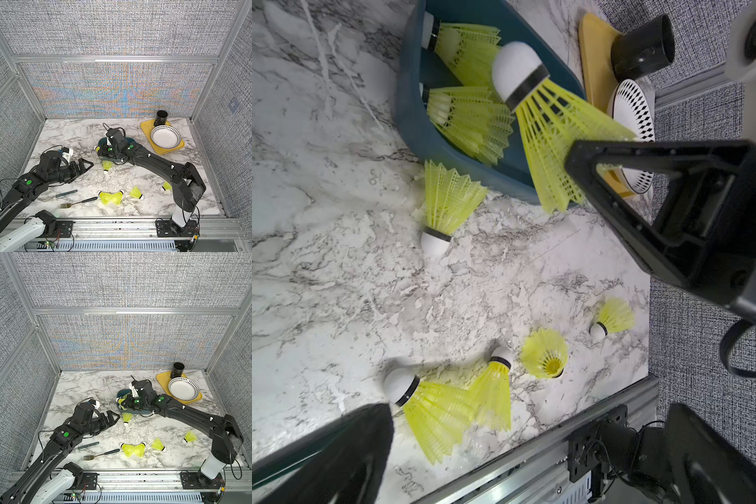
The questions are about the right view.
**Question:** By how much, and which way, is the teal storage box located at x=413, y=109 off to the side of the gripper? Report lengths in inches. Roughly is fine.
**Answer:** 3 left

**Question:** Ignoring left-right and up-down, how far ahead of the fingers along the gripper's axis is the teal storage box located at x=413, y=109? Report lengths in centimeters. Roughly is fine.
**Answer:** 18

